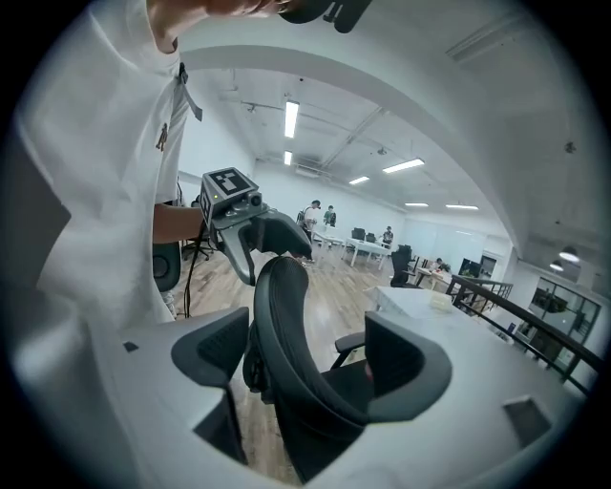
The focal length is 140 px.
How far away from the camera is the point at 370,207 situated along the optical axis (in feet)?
20.579

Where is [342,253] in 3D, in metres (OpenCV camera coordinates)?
(1.525, 0.513, 5.638)

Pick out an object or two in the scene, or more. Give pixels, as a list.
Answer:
- backrest (284, 330)

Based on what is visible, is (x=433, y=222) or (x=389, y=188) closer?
(x=433, y=222)

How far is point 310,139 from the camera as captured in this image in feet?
12.778

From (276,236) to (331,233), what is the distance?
12.248 ft

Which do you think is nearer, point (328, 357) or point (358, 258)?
point (328, 357)

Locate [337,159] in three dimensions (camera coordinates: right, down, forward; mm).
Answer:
(1276, -3102, 5021)

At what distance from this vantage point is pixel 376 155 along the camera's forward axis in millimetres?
3927

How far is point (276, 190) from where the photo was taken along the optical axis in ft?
19.476

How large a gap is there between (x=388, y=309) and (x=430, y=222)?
6.568m

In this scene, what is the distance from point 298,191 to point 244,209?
6.146 m

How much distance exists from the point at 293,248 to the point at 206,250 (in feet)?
11.014

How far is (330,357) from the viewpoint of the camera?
1.185 metres

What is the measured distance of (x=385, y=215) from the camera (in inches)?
250.60

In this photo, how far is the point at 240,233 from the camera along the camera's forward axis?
19.4 cm

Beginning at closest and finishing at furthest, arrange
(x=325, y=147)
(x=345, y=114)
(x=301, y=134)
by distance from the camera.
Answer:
(x=345, y=114), (x=301, y=134), (x=325, y=147)

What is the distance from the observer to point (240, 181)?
22.0cm
